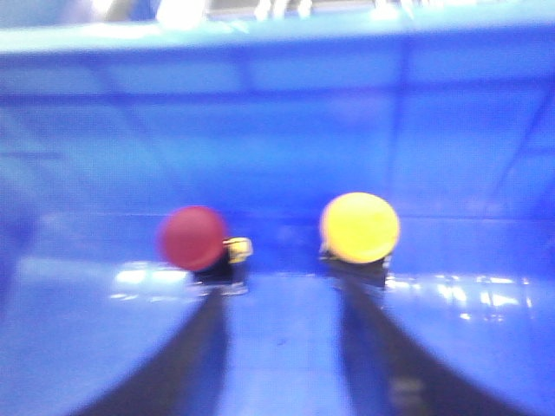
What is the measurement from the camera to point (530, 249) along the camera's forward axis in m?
0.26

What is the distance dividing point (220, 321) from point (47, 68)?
0.451ft

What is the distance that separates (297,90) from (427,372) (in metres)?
0.14

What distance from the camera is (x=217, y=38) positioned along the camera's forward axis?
0.561ft

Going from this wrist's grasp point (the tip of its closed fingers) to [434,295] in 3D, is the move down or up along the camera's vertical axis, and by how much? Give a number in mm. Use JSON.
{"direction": "down", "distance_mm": 26}

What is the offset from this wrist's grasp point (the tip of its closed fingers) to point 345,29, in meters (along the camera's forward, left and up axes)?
(0.046, -0.024, 0.096)

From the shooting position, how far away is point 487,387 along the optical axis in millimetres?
67

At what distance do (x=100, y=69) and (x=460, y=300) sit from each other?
0.750ft

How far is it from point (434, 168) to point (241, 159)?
0.10 m

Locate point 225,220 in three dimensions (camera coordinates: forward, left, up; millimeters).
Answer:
(300, 39, -15)

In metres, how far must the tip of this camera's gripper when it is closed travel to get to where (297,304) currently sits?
0.15

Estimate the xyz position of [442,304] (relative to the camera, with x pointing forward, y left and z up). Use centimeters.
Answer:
(25.3, -9.6, -6.3)

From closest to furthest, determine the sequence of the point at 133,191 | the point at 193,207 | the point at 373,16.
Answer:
1. the point at 373,16
2. the point at 193,207
3. the point at 133,191

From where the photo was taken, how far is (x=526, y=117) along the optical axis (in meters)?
0.19

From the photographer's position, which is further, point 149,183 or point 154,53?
point 149,183

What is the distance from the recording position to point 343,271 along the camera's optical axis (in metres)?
0.23

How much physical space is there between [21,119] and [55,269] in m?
0.12

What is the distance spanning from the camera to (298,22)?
0.17 meters

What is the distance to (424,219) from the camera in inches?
10.80

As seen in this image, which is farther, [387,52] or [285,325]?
[285,325]

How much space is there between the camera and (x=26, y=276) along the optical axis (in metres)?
0.30

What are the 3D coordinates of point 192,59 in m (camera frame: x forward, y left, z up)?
(0.179, 0.037, 0.059)

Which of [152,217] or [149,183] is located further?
[152,217]

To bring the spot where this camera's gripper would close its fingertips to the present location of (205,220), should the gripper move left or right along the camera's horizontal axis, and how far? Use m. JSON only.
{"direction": "left", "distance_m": 0.041}

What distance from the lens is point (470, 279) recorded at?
25.8cm

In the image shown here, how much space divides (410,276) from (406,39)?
153 mm

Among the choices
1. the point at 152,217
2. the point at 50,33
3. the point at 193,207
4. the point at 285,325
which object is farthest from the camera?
the point at 152,217
